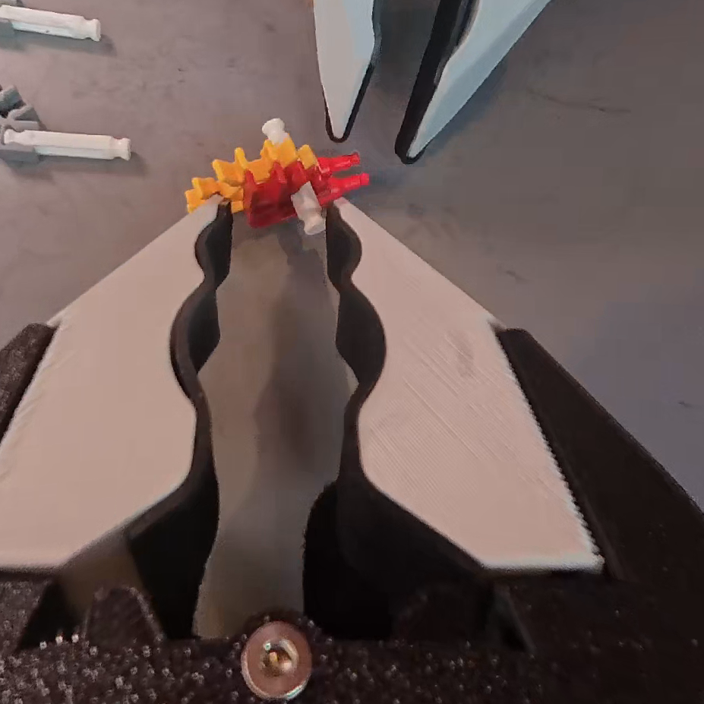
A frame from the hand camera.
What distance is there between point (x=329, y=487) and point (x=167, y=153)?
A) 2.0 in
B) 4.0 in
B

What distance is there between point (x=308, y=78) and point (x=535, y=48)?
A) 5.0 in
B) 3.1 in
B

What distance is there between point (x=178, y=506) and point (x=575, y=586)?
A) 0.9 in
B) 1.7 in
B

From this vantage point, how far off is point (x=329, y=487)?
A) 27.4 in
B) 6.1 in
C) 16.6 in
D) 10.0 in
B

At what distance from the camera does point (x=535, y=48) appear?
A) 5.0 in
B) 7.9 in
B

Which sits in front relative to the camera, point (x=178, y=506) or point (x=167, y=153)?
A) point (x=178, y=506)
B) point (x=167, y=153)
A

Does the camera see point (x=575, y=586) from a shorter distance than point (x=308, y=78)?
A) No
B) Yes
B

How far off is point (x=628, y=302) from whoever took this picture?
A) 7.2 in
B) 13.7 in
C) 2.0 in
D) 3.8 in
A

